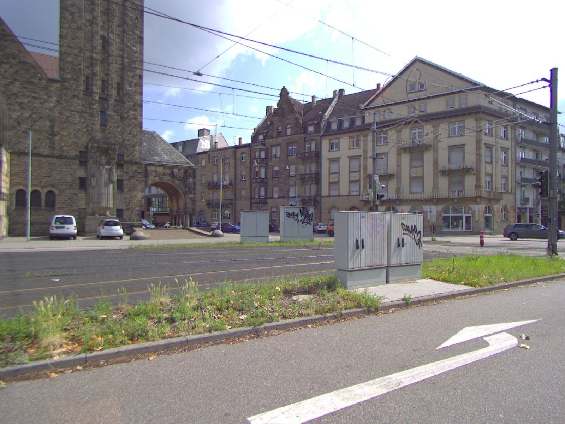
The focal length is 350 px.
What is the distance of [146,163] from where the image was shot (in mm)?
34067

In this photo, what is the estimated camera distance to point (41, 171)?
2952 cm

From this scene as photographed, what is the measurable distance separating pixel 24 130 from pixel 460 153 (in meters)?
48.9

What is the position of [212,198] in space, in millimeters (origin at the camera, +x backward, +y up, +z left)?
(-71692, 2778, 14566)

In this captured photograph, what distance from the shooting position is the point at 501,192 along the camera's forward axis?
48.7 m

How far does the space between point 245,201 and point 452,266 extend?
196 feet

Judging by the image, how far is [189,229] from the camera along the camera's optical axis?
34285 mm

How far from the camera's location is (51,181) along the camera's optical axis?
2983 cm

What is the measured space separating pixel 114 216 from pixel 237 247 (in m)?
21.2

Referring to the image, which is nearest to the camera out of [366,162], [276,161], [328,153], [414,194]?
[414,194]

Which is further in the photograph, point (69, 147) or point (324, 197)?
point (324, 197)

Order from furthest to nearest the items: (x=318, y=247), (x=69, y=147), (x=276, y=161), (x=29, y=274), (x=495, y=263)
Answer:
(x=276, y=161) → (x=69, y=147) → (x=318, y=247) → (x=495, y=263) → (x=29, y=274)

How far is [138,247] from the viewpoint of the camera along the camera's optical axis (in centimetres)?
1483

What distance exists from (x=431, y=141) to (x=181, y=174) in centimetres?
3422

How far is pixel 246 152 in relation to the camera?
67.0 m

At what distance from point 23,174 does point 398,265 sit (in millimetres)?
32547

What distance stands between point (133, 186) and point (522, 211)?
2135 inches

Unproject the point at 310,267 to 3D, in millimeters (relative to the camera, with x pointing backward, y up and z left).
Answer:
(-9298, -1429, -751)

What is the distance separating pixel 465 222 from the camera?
162 feet

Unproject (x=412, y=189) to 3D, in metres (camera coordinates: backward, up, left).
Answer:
(-49.82, 3.03, -18.39)

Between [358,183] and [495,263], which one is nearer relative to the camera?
[495,263]

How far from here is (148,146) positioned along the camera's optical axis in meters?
35.5

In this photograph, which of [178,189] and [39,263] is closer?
[39,263]
